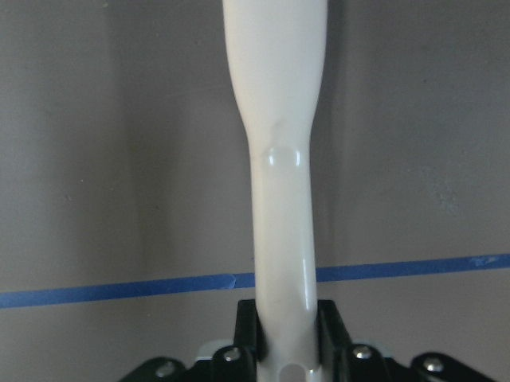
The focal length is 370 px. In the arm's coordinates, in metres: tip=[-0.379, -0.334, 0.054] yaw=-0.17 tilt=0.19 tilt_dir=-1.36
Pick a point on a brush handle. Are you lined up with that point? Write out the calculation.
Brush handle: pixel (275, 37)
Going straight down, the gripper lands at: (285, 324)
Error right in the picture: about -0.003 m
Error up in the picture: about 0.118 m
Picture right, in the arm's axes = (cos(yaw), sin(yaw)) = (cos(-0.17), sin(-0.17)) = (0.986, -0.169)
Picture up, in the arm's axes = (-sin(yaw), cos(yaw)) = (0.169, 0.986)
Move = error right * picture right + error up * picture up = -0.003 * (0.986, -0.169) + 0.118 * (0.169, 0.986) = (0.017, 0.117) m
Goal = tip + move = (-0.379, -0.334) + (0.017, 0.117) = (-0.362, -0.217) m
Distance to move = sqrt(0.017^2 + 0.117^2) = 0.118 m
Lined up (within 0.02 m)? 0.118 >= 0.02, so no
